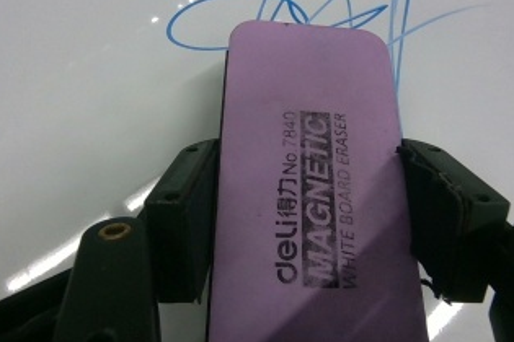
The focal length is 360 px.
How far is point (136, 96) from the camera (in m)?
0.130
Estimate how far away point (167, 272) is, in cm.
7.0
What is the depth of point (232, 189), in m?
0.081
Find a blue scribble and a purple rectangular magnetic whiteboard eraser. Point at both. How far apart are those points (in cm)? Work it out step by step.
Blue scribble: pixel (358, 20), depth ≈ 15.2 cm
Purple rectangular magnetic whiteboard eraser: pixel (315, 280), depth ≈ 7.5 cm
Gap in the image plane ≈ 8.9 cm
Depth gap = 15.2 − 7.5 = 7.7 cm
Straight-line distance = √(gap in the image plane² + depth gap²) = √(8.9² + 7.7²) = 11.8 cm
